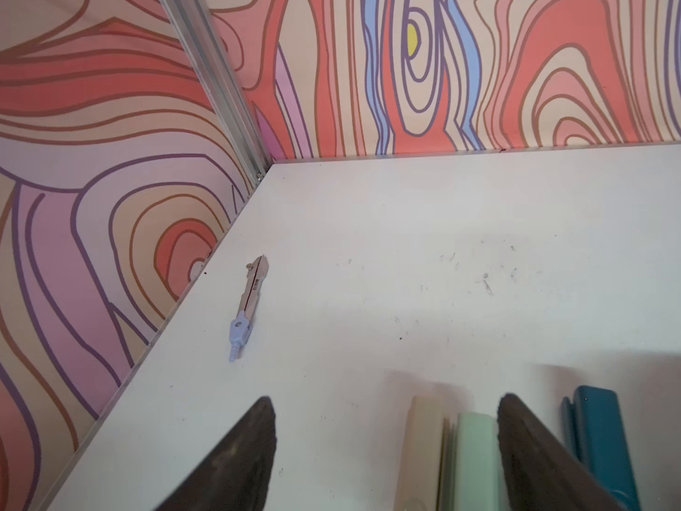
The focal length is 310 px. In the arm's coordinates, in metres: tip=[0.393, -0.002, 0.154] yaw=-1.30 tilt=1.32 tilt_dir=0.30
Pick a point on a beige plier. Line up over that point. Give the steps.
Beige plier: at (422, 448)
Spot straight below the gripper: (403, 499)
Error right in the picture: about 0.012 m
Error up in the picture: about 0.021 m
Picture right, in the arm's axes = (cos(yaw), sin(yaw)) = (cos(-1.30), sin(-1.30)) = (0.267, -0.964)
Picture up, in the arm's axes = (-sin(yaw), cos(yaw)) = (0.964, 0.267)
Move = error right * picture right + error up * picture up = 0.012 * (0.267, -0.964) + 0.021 * (0.964, 0.267) = (0.023, -0.006) m
New position = tip + move = (0.393, -0.002) + (0.023, -0.006) = (0.416, -0.008) m
Distance to move = sqrt(0.023^2 + (-0.006)^2) = 0.024 m
Already lined up (within 0.02 m)? 0.024 >= 0.02, so no
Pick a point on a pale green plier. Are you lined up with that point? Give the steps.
Pale green plier: at (474, 458)
Spot straight below the gripper: (403, 499)
Error right in the picture: about 0.038 m
Error up in the picture: about 0.014 m
Picture right, in the arm's axes = (cos(yaw), sin(yaw)) = (cos(-1.30), sin(-1.30)) = (0.267, -0.964)
Picture up, in the arm's axes = (-sin(yaw), cos(yaw)) = (0.964, 0.267)
Move = error right * picture right + error up * picture up = 0.038 * (0.267, -0.964) + 0.014 * (0.964, 0.267) = (0.024, -0.033) m
New position = tip + move = (0.393, -0.002) + (0.024, -0.033) = (0.417, -0.035) m
Distance to move = sqrt(0.024^2 + (-0.033)^2) = 0.041 m
Lined up (within 0.02 m)? 0.041 >= 0.02, so no
